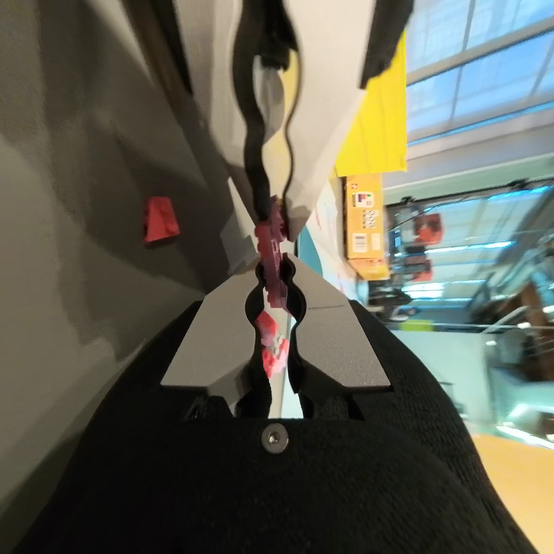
I need the actual distance from pixel [524, 152] to pixel [425, 145], not the on-screen one.

approx. 3.2 ft

Looking at this photo, what's the depth of pixel [482, 78]?

approx. 7.7 ft

How far back from the lens is pixel [513, 200]?

approx. 11.8 ft

Roughly how far is pixel [482, 78] from pixel [149, 200] in the actual scene?

approx. 12.0 ft

